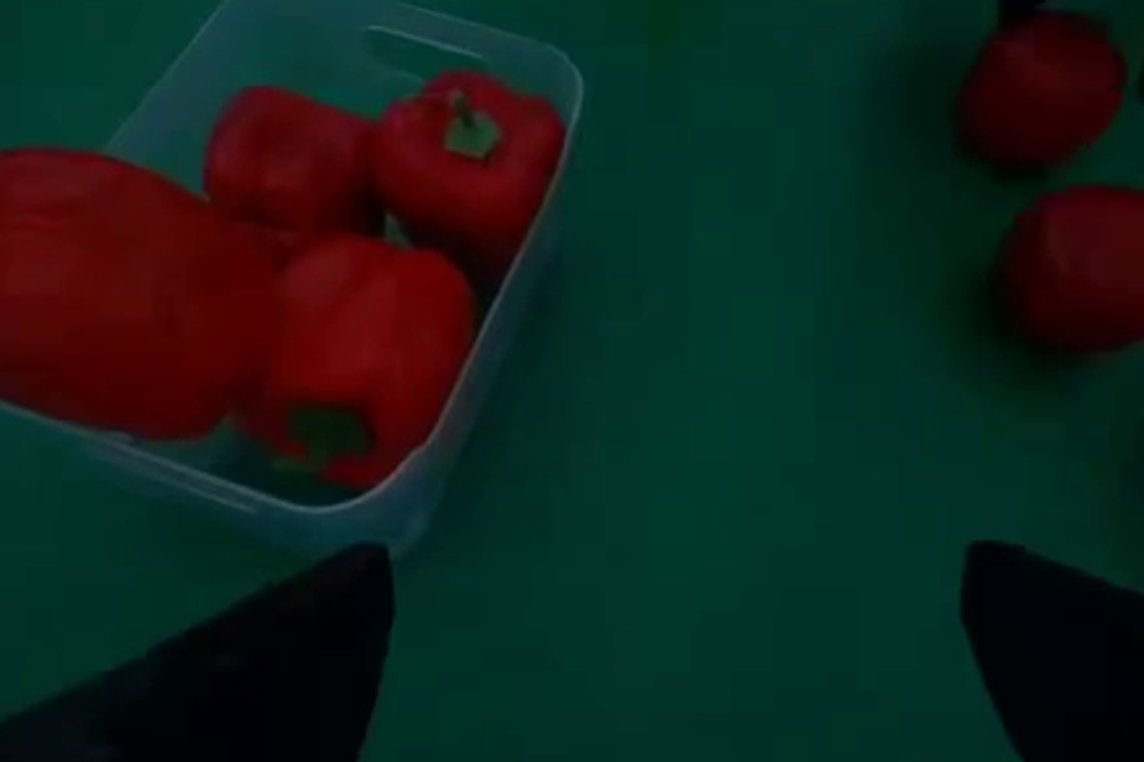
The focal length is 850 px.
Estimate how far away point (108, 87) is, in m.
0.397
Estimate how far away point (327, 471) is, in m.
0.277
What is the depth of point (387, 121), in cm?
30.4
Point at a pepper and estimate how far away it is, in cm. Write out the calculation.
Location: (87, 290)
Edges: (49, 413), (140, 168)
Size in pixels = √((140 − 49)² + (413 − 168)²) = 261 px
Actual size ≈ 7.1 cm
Distance from the camera = focal length × actual size ÷ size in pixels = 850 × 7.1 ÷ 261 = 23.1 cm
